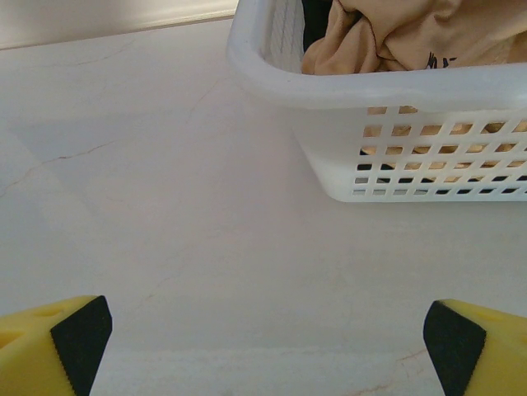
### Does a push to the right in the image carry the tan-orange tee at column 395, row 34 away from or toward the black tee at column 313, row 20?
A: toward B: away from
B: away from

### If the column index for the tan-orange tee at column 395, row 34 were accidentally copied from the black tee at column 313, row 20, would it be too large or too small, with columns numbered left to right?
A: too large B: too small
B: too small

